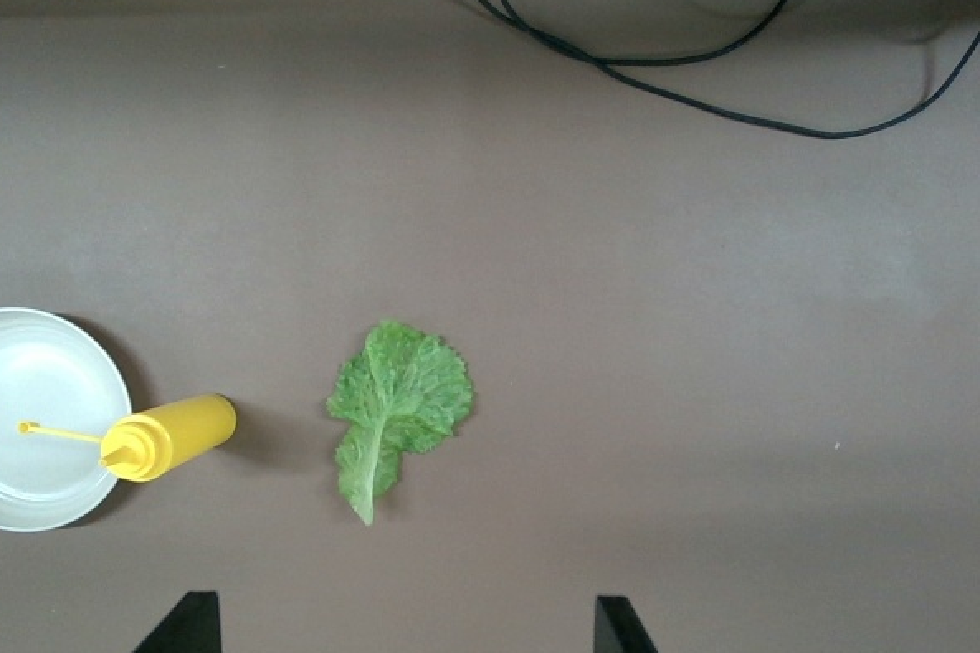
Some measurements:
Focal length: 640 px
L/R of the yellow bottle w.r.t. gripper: left
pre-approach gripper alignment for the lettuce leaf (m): left 0.029, up 0.002
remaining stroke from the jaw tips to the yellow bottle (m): 0.267
